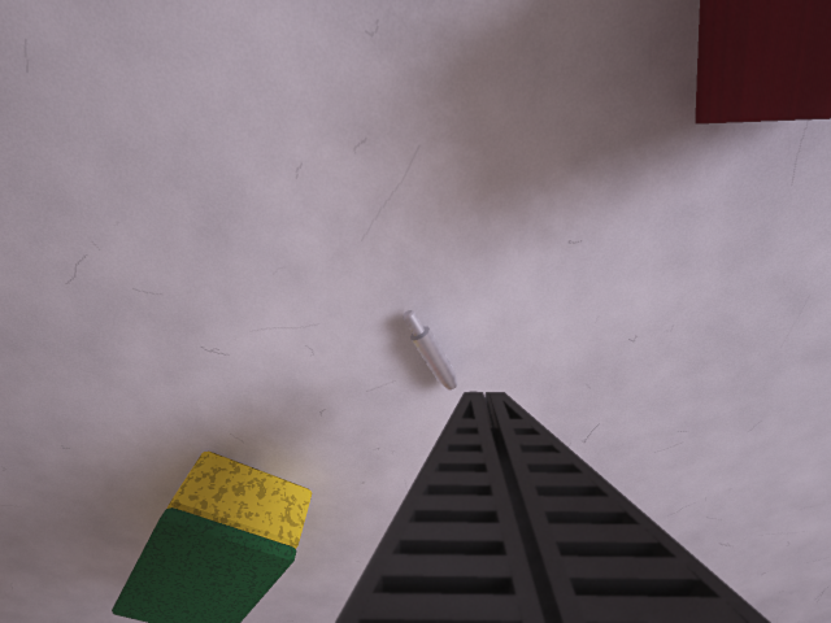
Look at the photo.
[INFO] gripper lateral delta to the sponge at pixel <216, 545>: Left by 11.2 centimetres.
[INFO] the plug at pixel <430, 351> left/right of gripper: Left.
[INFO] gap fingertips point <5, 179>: 18.3 centimetres.
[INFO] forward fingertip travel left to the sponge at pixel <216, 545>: 0.9 centimetres.
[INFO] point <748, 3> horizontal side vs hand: Right.
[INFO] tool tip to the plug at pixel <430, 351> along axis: 3.9 centimetres.
